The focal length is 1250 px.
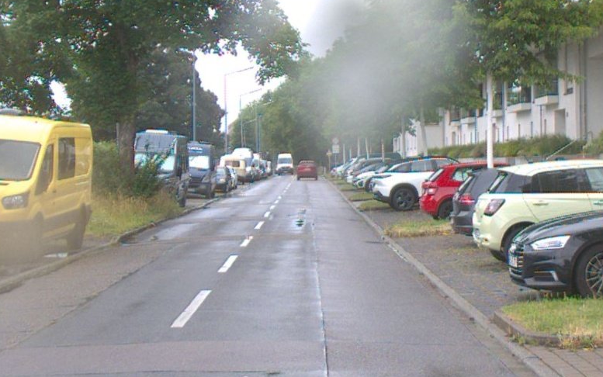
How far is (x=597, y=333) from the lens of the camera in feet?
35.6

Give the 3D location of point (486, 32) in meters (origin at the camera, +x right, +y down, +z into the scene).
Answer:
(4.19, -3.35, 28.14)

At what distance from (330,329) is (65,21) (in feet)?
87.8

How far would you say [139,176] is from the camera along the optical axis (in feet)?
125

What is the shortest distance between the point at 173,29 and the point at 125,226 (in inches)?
289

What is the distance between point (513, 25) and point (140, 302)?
50.3ft

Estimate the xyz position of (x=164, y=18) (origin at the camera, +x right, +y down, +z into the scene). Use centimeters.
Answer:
(-394, -469, 3629)

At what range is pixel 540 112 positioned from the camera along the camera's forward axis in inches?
2637

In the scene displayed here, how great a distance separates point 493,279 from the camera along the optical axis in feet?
57.3

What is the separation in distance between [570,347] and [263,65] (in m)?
30.7

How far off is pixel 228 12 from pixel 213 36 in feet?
7.46

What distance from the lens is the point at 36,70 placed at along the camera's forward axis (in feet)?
171

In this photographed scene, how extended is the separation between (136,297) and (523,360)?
6.44 m

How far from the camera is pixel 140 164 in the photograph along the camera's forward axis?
129 ft

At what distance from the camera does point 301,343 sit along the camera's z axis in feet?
36.8

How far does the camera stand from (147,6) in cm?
3593

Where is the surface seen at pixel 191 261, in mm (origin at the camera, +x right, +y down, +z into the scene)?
(-1838, 1168, 21018)

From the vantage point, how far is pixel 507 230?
18.2 m
